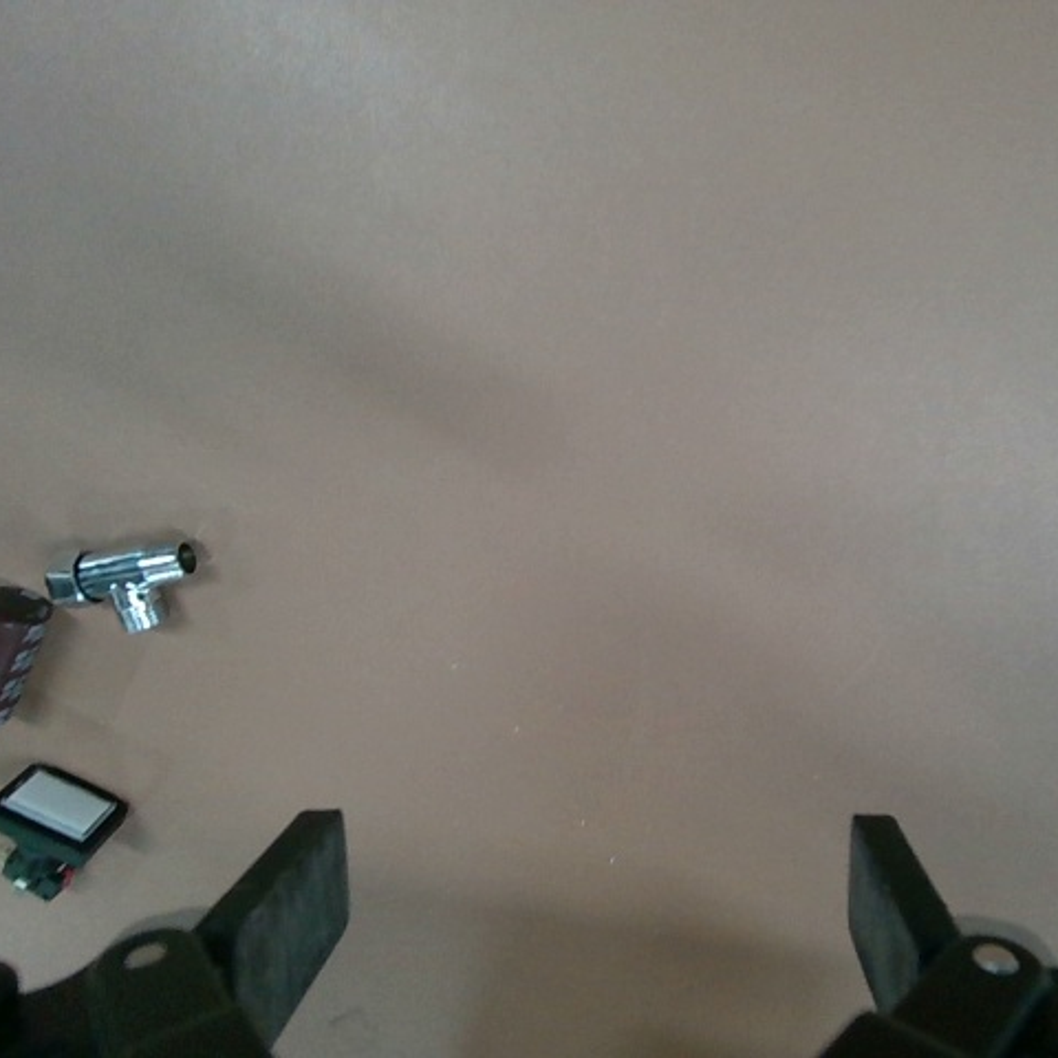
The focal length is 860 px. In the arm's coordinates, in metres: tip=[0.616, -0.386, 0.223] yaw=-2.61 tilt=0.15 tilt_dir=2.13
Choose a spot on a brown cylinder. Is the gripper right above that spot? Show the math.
Brown cylinder: at (5, 627)
Where the gripper would land: (624, 557)
Offset right in the picture: about -0.270 m
Offset up in the picture: about -0.020 m
Picture right, in the arm's axes = (cos(yaw), sin(yaw)) = (cos(-2.61), sin(-2.61)) = (-0.862, -0.507)
Picture up, in the arm's axes = (-sin(yaw), cos(yaw)) = (0.507, -0.862)
Move = offset right * picture right + offset up * picture up = -0.270 * (-0.862, -0.507) + (-0.020) * (0.507, -0.862) = (0.223, 0.154) m
New position = tip + move = (0.616, -0.386) + (0.223, 0.154) = (0.839, -0.232) m
Distance to move = sqrt(0.223^2 + 0.154^2) = 0.271 m
Lined up (within 0.02 m)? 0.271 >= 0.02, so no
